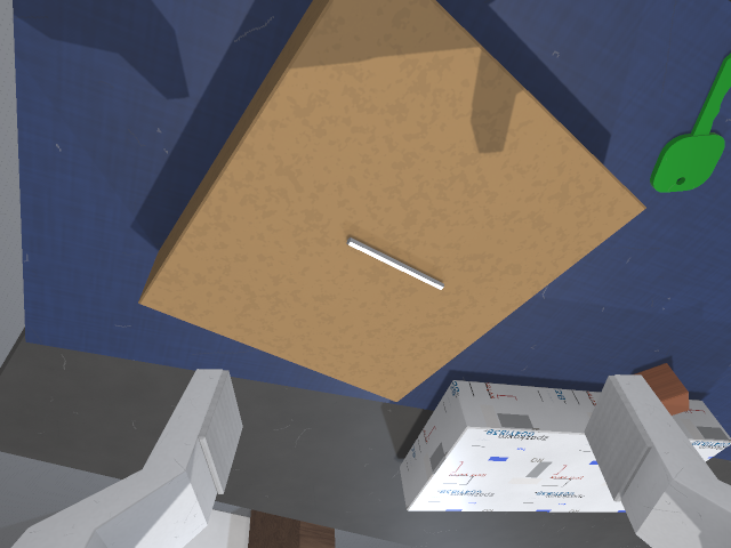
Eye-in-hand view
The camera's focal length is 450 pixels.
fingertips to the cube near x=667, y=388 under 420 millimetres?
yes
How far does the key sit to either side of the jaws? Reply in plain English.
Best guess: 126 millimetres right.
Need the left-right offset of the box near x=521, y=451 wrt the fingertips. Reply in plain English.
I'd say 86 millimetres right.
